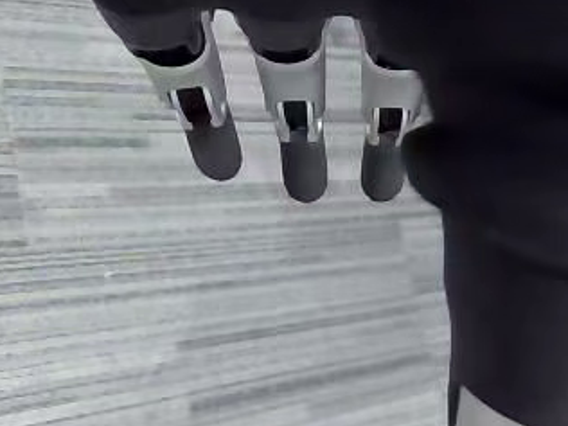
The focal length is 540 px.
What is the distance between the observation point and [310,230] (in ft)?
2.283

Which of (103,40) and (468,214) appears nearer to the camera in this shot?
(468,214)

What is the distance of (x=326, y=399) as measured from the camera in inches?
24.29

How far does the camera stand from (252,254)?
667 millimetres

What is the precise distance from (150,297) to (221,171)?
456 mm

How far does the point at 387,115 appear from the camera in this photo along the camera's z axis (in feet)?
0.509

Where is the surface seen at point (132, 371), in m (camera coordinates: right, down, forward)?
(-0.152, 0.164, 0.592)

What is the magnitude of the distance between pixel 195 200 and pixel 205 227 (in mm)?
35

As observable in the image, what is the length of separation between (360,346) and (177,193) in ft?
0.918

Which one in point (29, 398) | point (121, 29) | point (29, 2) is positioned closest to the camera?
point (121, 29)

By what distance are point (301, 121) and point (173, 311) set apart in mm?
486

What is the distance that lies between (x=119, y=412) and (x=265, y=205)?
0.278m

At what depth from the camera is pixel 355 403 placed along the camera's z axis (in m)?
0.621

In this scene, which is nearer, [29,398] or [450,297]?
[450,297]

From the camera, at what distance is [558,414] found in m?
0.055

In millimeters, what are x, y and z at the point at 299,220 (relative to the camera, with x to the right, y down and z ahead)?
(21, 10, 697)

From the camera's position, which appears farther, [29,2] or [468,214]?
[29,2]

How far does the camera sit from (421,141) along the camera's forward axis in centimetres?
6.3

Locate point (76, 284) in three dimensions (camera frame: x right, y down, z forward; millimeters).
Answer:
(-206, 76, 613)

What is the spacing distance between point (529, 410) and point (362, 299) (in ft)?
2.046

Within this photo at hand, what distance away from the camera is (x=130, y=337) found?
1.980 ft

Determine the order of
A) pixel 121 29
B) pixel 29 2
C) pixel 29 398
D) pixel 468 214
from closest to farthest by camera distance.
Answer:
pixel 468 214 < pixel 121 29 < pixel 29 398 < pixel 29 2

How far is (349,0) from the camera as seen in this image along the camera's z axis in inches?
2.88
